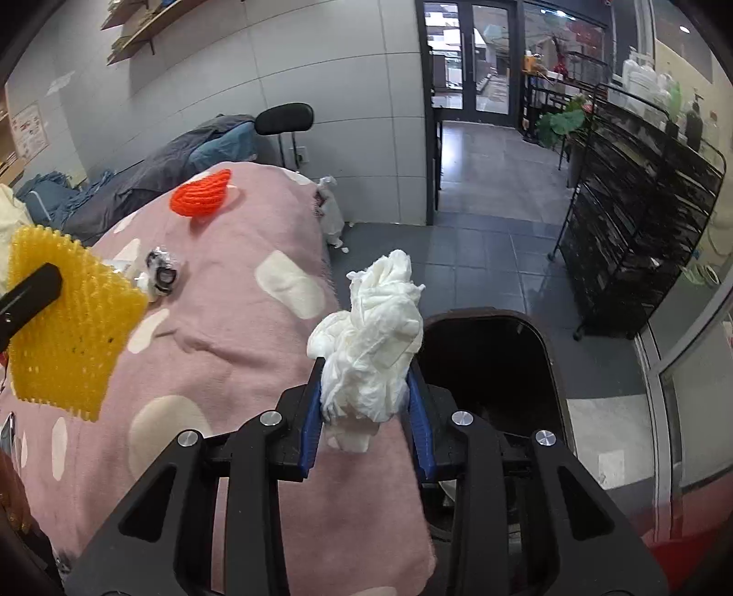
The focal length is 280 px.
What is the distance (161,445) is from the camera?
4.46 inches

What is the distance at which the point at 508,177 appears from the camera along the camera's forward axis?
2053 millimetres

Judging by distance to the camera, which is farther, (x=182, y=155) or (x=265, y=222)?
(x=182, y=155)

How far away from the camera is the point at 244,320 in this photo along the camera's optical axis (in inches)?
7.21

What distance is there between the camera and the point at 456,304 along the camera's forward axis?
41.39 inches

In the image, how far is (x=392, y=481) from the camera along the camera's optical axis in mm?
159

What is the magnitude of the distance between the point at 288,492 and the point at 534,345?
14.41 inches

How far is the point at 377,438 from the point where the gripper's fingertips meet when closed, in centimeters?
6.9

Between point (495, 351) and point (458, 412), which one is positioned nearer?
point (458, 412)

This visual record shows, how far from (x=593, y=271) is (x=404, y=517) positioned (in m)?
1.056

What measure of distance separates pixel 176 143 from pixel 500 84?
4.071 meters

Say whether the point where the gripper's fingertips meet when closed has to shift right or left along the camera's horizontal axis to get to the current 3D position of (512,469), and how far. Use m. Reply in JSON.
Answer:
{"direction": "right", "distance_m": 0.040}

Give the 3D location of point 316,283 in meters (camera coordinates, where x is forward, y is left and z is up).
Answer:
(0.255, 0.047, 0.013)

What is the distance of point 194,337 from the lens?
0.166 metres

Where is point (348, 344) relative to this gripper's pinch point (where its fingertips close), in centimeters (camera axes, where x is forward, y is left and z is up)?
(-2.8, 0.8, 2.0)

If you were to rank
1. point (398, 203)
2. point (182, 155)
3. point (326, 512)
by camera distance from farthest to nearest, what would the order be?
point (398, 203) > point (182, 155) > point (326, 512)

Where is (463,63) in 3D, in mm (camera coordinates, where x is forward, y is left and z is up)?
(2696, -1307, 3195)

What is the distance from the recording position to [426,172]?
3.905ft

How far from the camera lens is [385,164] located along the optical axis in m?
1.209

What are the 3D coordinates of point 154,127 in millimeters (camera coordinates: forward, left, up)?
(1150, 1359, 1080)

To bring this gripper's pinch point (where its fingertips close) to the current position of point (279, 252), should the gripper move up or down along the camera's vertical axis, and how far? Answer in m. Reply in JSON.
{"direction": "up", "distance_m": 0.077}

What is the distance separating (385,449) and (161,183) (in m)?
0.984

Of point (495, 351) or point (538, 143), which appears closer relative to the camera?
point (495, 351)

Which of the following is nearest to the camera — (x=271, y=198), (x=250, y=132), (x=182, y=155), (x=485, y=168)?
(x=271, y=198)

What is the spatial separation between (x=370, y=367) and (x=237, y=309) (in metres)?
0.135

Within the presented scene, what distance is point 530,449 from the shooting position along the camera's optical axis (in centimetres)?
6.2

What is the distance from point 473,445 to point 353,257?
4.145 ft
